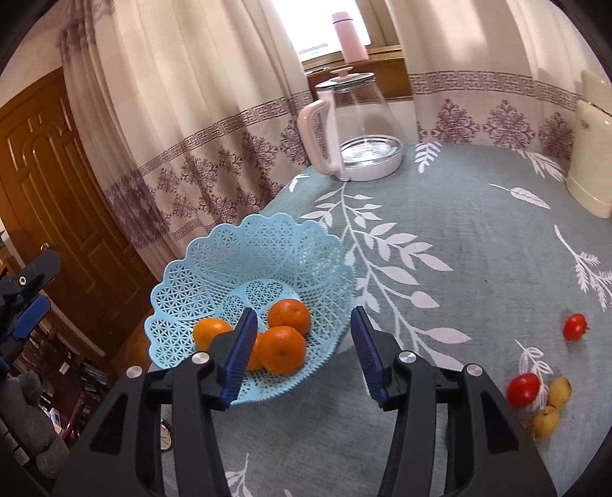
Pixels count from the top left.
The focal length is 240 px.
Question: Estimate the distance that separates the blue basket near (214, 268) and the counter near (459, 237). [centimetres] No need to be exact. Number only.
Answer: 30

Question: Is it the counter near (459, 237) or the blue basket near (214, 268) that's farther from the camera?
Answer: blue basket

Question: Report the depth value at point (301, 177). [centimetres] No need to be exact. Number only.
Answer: 49

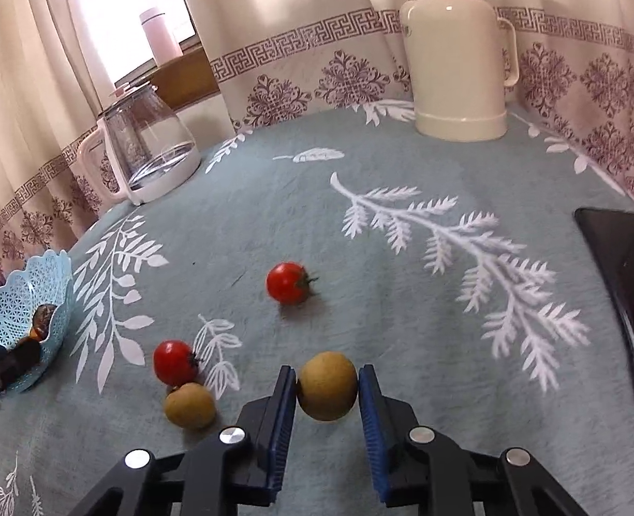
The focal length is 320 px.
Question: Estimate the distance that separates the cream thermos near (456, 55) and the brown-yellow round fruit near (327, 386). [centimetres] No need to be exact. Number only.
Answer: 36

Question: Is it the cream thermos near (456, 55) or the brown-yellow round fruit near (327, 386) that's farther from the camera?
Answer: cream thermos

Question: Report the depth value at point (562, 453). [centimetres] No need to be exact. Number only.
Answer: 9

